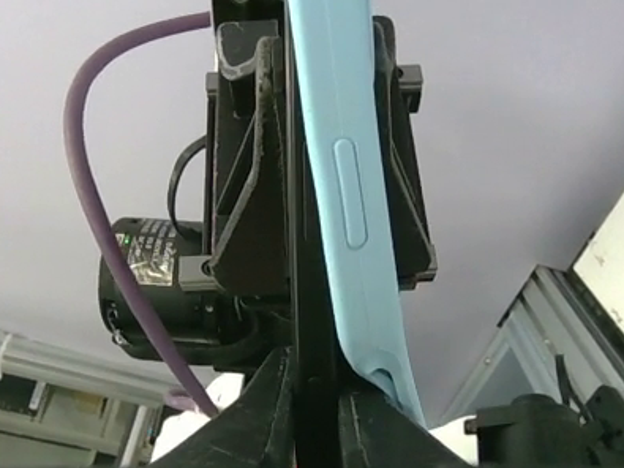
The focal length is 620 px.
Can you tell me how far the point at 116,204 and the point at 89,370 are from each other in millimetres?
206

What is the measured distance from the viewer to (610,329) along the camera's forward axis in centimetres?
55.9

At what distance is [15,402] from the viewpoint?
0.86m

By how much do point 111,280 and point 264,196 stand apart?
0.484 feet

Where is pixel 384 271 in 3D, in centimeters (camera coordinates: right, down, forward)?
(1.2, 0.6, 10.6)

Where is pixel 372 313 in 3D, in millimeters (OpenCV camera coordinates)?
(10, 14, 108)

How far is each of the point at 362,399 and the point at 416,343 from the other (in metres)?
0.66

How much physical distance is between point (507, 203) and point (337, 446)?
1.936 ft

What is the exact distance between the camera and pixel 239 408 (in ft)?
0.33

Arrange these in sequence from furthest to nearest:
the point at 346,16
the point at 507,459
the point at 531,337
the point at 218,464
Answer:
the point at 531,337 → the point at 507,459 → the point at 346,16 → the point at 218,464

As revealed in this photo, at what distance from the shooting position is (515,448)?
409 millimetres

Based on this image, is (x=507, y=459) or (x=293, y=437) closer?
(x=293, y=437)

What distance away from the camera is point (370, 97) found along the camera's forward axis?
101mm

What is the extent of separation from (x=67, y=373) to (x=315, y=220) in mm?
665

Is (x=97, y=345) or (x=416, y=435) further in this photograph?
(x=97, y=345)

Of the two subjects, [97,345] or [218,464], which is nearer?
[218,464]

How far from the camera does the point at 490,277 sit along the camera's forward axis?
2.303 ft

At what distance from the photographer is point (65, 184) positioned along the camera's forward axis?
0.61 m

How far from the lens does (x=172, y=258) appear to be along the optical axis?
0.880 ft

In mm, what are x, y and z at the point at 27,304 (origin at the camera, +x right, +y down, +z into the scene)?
(-307, 76, 675)

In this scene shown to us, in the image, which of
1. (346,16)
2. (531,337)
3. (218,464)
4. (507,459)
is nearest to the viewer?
(218,464)

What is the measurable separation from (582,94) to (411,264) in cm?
51.1

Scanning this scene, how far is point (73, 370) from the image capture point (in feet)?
2.27
